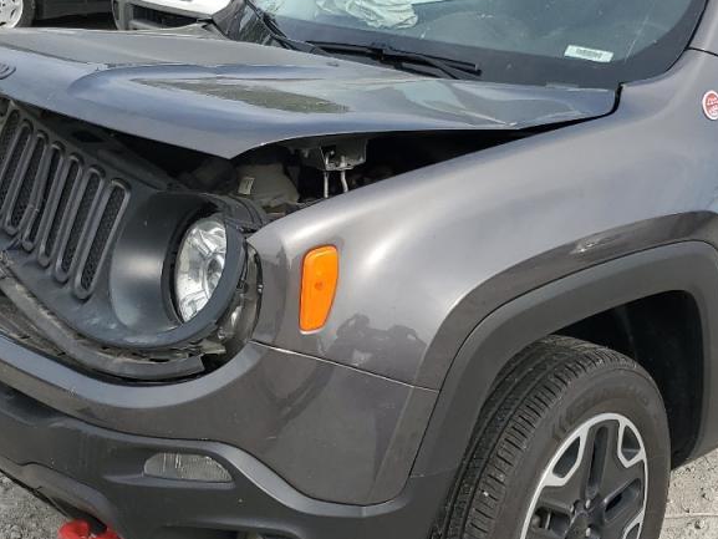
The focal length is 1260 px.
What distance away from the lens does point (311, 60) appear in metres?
3.11

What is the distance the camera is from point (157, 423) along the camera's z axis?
2300mm

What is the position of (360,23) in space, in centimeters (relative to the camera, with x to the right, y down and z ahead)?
(0, -68, 344)

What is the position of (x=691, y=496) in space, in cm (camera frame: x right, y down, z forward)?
(101, 69, 376)

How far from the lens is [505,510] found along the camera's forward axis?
97.2 inches

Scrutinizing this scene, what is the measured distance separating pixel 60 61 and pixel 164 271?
560 millimetres

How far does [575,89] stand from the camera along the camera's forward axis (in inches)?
114

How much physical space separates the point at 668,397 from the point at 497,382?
660 millimetres

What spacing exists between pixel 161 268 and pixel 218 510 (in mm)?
519

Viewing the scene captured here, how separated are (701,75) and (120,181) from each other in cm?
133

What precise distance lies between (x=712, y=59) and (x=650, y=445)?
913mm

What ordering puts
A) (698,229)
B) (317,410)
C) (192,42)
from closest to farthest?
(317,410)
(698,229)
(192,42)

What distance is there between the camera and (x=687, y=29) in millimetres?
2934

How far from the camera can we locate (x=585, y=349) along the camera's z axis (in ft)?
8.72

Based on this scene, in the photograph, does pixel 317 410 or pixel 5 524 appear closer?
pixel 317 410

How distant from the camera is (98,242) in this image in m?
2.62

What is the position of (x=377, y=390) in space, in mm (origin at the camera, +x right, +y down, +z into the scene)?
(34, 215, 2248)

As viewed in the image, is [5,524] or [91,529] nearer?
[91,529]

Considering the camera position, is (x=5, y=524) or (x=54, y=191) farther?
(x=5, y=524)

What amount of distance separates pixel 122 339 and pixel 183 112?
450 mm

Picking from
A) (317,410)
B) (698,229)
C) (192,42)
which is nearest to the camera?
(317,410)

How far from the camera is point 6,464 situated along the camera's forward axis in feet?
8.51

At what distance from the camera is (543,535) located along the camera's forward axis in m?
2.62
